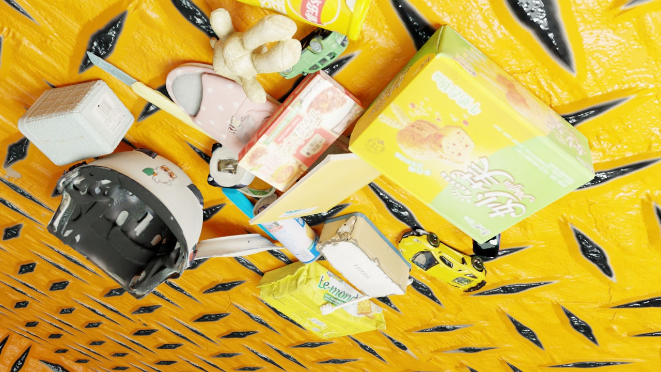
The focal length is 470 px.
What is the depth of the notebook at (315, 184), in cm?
64.3
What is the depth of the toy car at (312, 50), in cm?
51.5
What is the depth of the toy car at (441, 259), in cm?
76.0
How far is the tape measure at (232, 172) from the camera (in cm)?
68.6
